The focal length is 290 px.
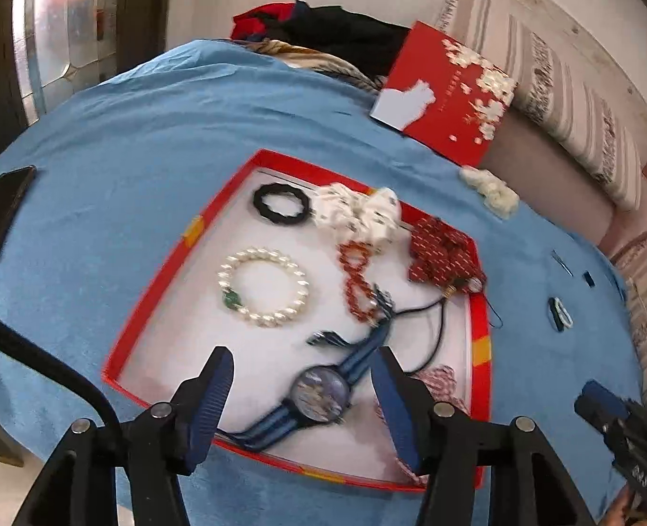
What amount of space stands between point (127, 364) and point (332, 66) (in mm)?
651

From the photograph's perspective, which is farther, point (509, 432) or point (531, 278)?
point (531, 278)

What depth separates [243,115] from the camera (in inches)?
14.61

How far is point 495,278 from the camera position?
0.326 m

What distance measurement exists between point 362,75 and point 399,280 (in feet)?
1.703

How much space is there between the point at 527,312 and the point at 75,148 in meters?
0.618

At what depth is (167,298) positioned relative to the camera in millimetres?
180

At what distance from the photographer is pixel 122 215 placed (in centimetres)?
21.3

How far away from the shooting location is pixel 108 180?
230 millimetres

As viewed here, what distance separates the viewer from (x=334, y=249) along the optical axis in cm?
25.9

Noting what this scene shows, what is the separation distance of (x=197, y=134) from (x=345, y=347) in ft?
0.999

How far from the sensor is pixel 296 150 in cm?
34.4

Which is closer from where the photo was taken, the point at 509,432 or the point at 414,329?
the point at 509,432

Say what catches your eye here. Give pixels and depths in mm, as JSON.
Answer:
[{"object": "tray", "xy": [154, 311], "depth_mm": 170}]

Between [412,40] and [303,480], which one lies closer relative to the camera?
[303,480]

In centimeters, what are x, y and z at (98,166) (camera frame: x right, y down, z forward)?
(-24.5, -11.2, 23.7)

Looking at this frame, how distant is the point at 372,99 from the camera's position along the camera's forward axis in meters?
0.536

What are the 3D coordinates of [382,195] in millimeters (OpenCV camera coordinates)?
(55, -63, 263)
